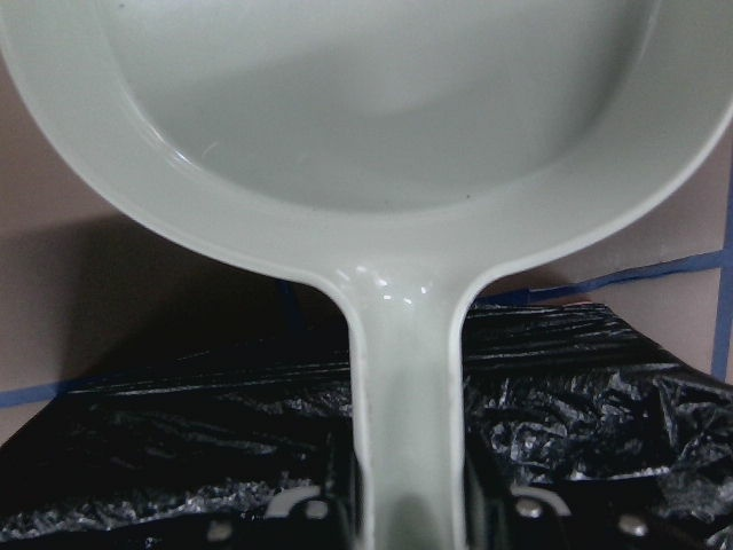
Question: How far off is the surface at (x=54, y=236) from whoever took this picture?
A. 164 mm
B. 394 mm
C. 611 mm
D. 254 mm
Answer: D

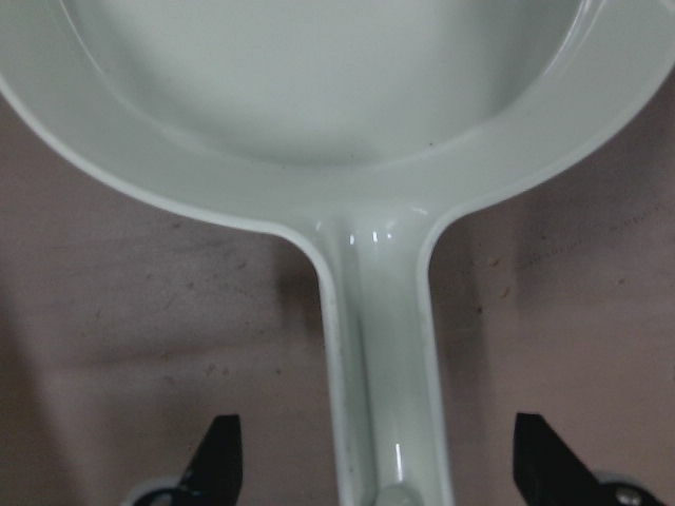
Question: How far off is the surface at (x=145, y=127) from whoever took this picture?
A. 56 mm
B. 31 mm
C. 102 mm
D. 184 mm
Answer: D

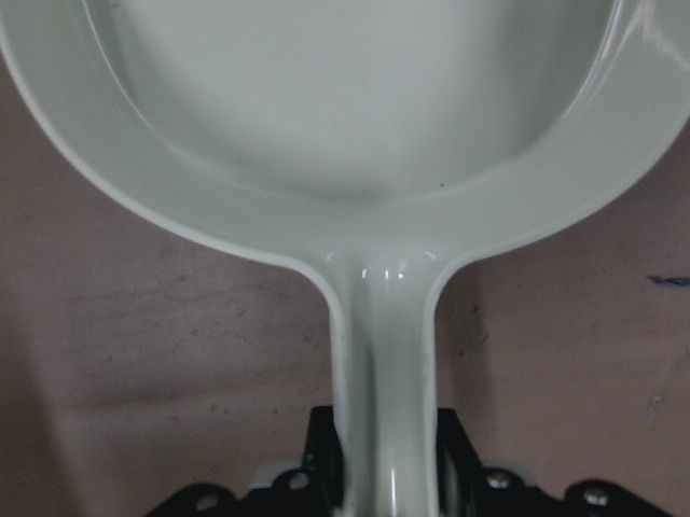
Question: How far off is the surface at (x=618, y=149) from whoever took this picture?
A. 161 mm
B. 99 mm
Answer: A

